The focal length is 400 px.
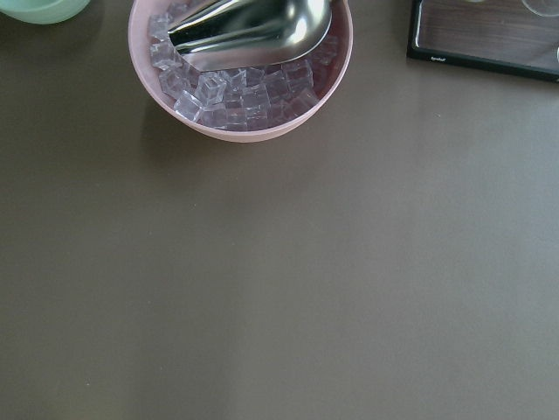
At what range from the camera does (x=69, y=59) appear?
0.451m

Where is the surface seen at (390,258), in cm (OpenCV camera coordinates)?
(11.6, 5.2, 42.3)

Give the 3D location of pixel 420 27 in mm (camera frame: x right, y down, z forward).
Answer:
(160, -207, 461)

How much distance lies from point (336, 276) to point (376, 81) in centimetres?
22.2

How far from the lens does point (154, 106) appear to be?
0.446 meters

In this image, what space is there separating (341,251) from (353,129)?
0.136 metres

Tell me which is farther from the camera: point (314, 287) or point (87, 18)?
point (87, 18)

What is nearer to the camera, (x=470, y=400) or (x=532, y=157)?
(x=470, y=400)

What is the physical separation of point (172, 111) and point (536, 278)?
40.2cm

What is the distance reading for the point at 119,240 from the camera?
0.419m

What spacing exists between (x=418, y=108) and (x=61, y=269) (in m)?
0.419

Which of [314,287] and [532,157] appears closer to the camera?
[314,287]

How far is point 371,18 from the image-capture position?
0.470 m

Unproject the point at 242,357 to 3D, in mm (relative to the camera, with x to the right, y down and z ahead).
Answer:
(-38, 148, 402)

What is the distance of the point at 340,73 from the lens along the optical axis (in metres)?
0.353

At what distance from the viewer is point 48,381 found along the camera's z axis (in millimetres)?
393

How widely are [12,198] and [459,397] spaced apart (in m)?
0.501

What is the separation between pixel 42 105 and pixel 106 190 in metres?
0.121

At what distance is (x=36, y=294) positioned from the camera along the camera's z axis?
40.7 centimetres

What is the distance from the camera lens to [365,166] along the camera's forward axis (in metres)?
0.439

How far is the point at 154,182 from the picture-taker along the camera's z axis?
1.411 ft
